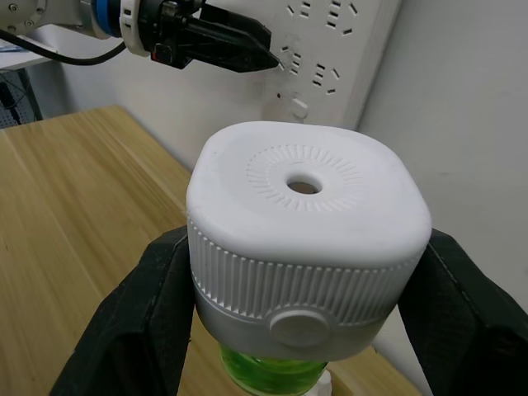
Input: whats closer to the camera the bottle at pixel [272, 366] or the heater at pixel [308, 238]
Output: The heater
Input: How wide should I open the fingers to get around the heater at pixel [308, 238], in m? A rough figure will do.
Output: 0.05 m
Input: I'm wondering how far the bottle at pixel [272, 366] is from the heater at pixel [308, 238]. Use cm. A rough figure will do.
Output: 5 cm
